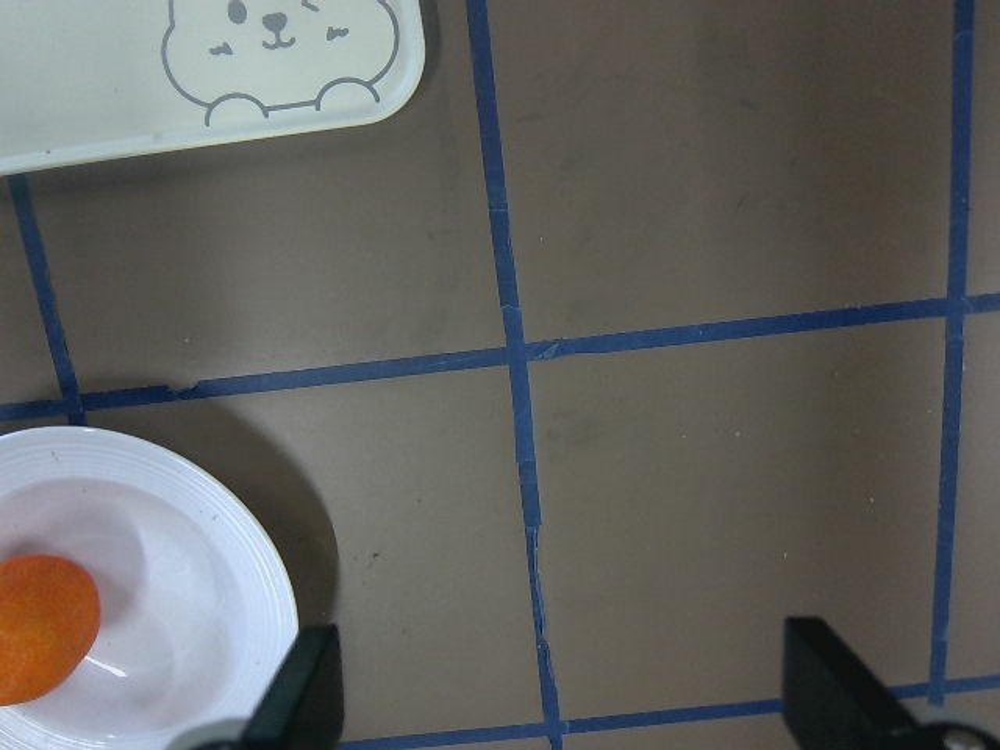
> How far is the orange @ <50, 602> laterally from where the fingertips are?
248 millimetres to the left.
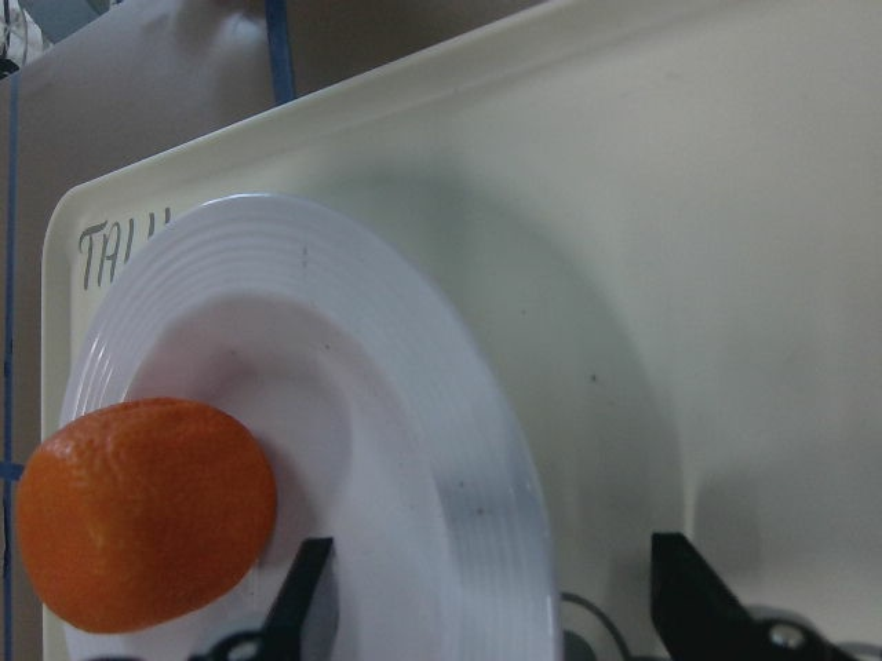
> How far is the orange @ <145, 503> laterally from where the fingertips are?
97 millimetres to the left.
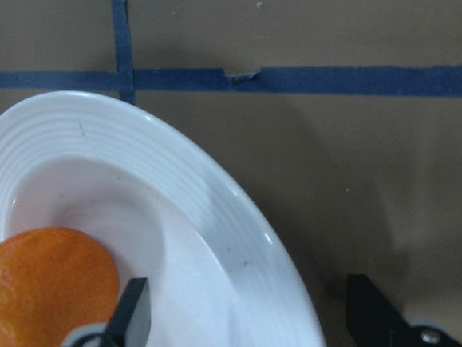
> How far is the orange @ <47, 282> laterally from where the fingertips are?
90 millimetres to the left.
